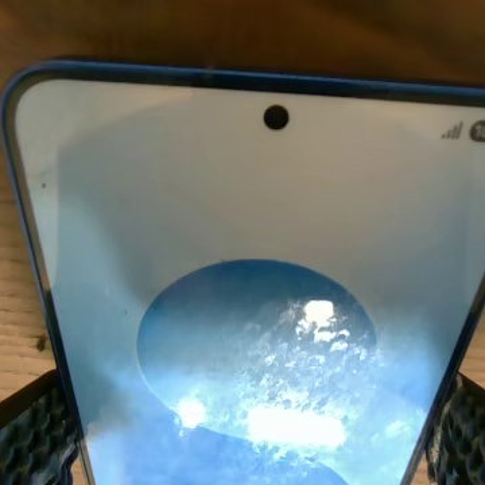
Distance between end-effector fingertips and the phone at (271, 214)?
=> About 4.8 centimeters.
